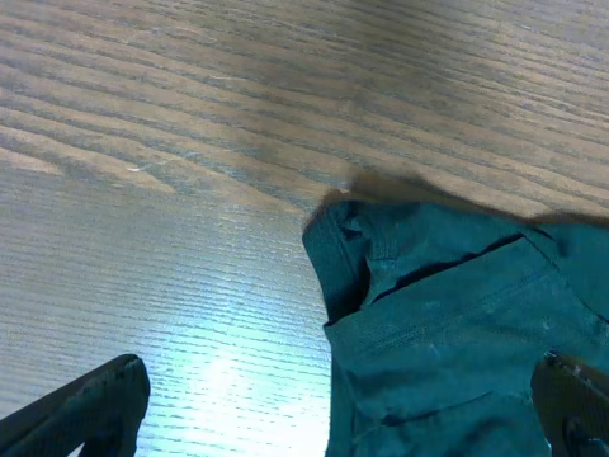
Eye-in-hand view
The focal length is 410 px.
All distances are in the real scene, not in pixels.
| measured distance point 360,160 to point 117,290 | 15.7 centimetres |
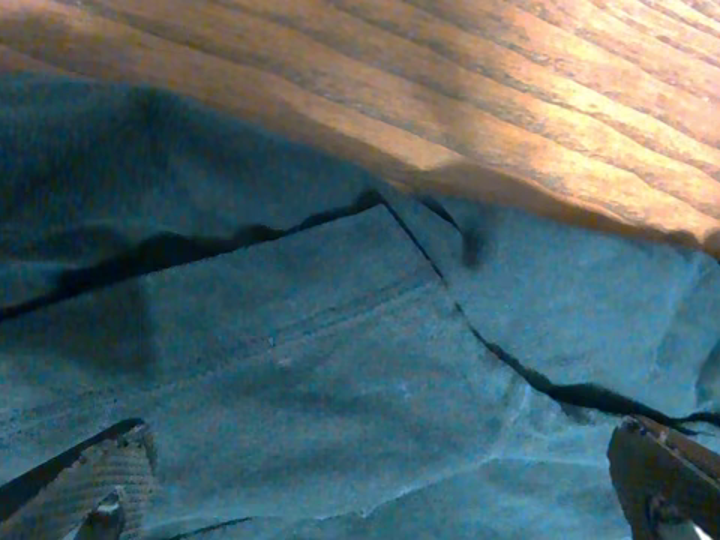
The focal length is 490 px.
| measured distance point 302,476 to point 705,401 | 17.8 centimetres |
